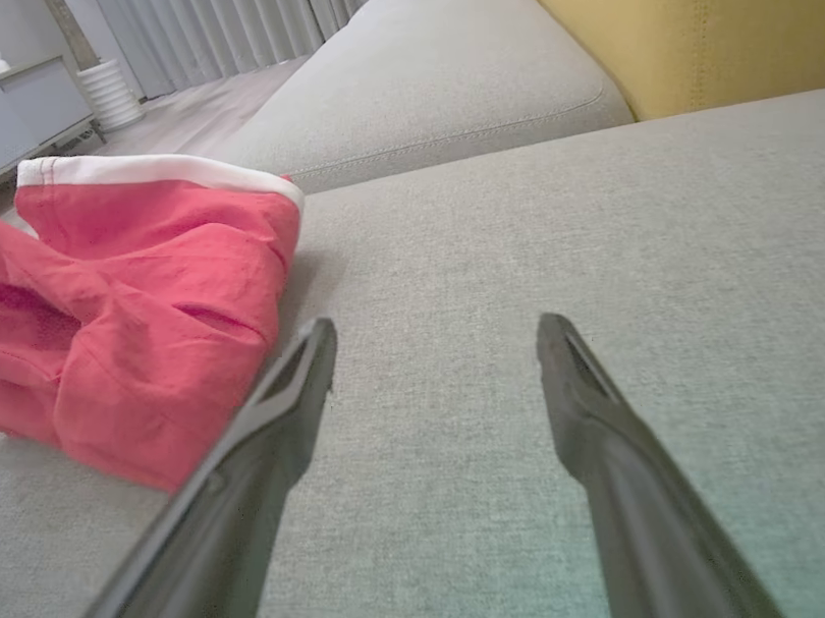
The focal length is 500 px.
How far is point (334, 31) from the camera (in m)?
3.485
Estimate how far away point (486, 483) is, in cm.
15.7
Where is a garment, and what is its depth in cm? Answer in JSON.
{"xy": [105, 319], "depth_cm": 18.4}
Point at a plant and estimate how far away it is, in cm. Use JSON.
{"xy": [83, 51], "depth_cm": 302.7}
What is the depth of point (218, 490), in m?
0.069
